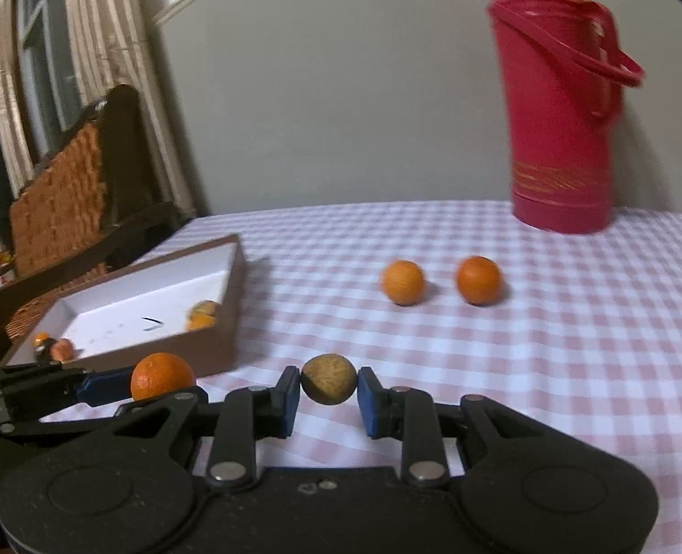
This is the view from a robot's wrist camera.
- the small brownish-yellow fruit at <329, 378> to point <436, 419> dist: 6.5 centimetres
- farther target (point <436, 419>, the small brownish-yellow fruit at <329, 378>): the small brownish-yellow fruit at <329, 378>
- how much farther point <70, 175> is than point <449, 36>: 29.1 centimetres
